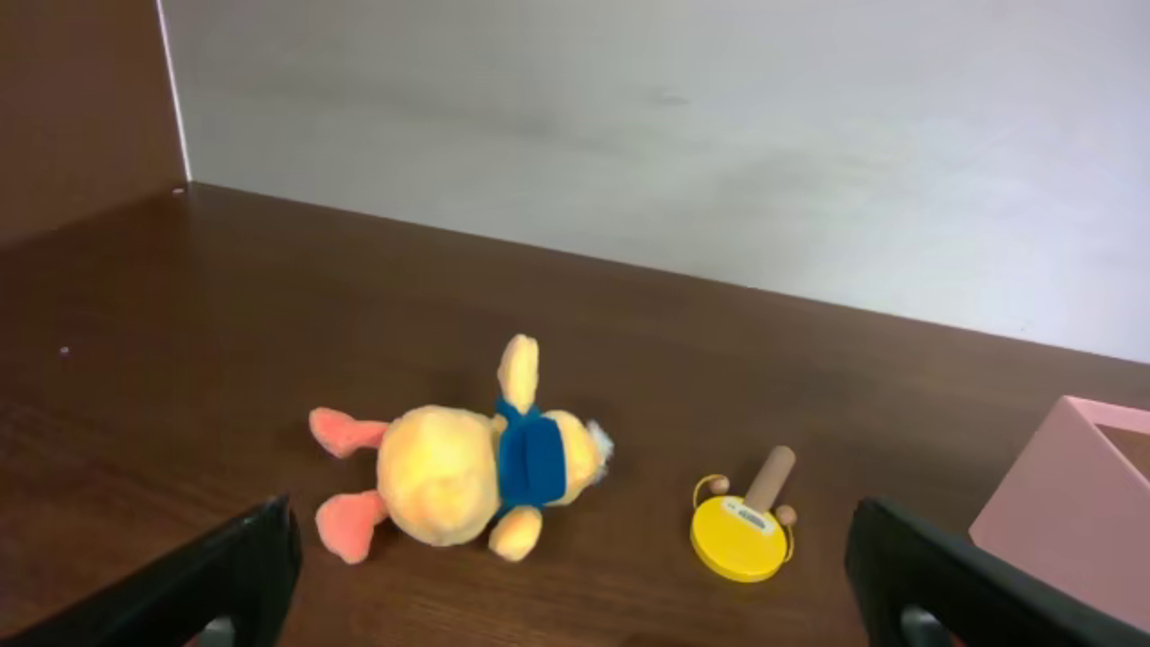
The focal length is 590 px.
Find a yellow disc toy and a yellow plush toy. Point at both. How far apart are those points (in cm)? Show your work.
Yellow disc toy: at (741, 540), depth ~ 31.0 cm
Yellow plush toy: at (473, 468), depth ~ 27.1 cm
Offset across the image ~ 14.4 cm
Depth offset = 31.0 - 27.1 = 3.9 cm
Total distance = sqrt(offset across the image**2 + depth offset**2) = sqrt(14.4**2 + 3.9**2) = 14.9 cm
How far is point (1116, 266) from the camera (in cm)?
54.3
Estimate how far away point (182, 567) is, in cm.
7.1
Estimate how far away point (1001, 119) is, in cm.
50.8
